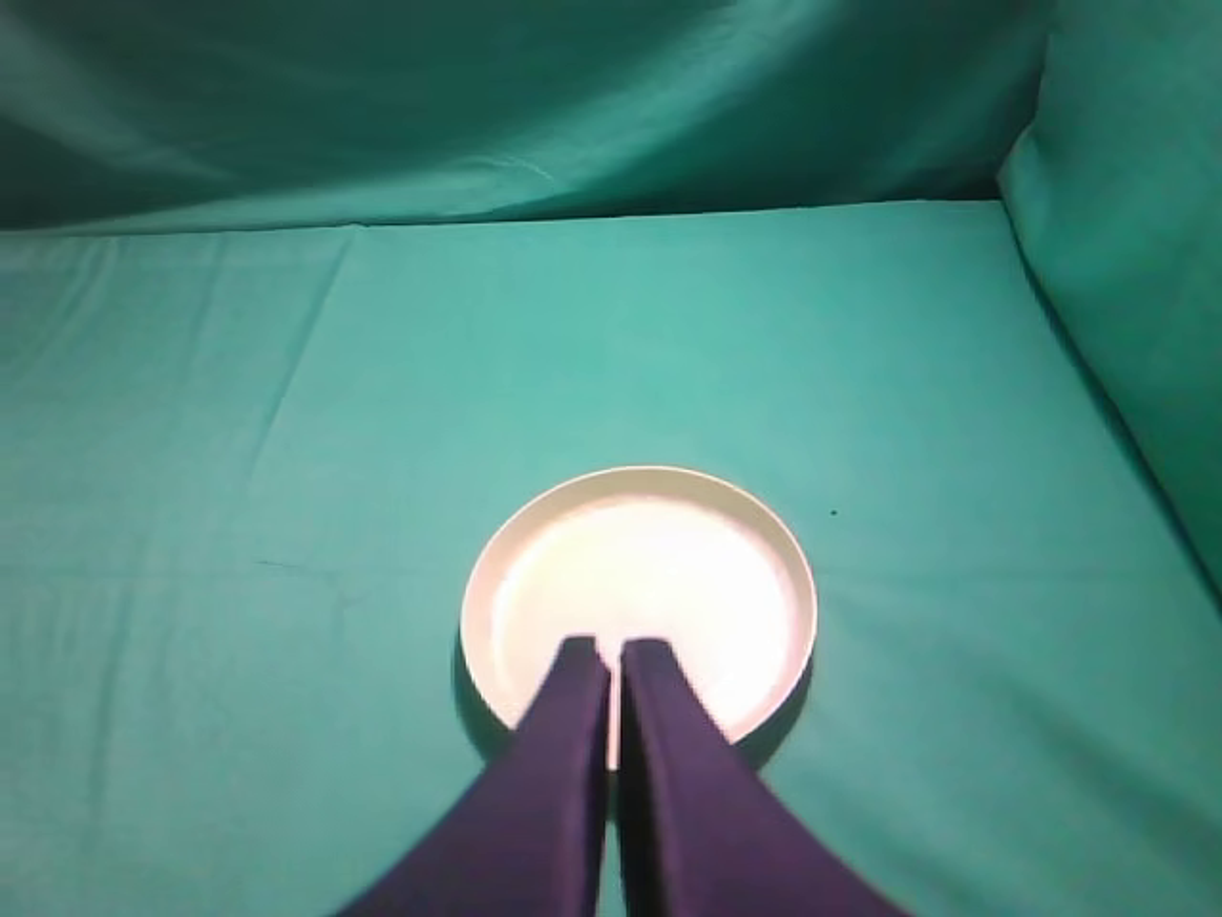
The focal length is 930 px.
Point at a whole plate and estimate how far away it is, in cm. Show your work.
Location: (707, 562)
Opposite edges: (461, 618), (816, 618)
Span in the image = 816 − 461 = 355 px
Real span ≈ 18.5 cm
Distance from the camera = focal length × real span ÷ span in the image = 930 × 18.5 ÷ 355 = 48.5 cm
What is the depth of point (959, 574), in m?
0.51
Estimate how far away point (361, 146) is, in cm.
78.5
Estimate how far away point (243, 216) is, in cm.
83.4
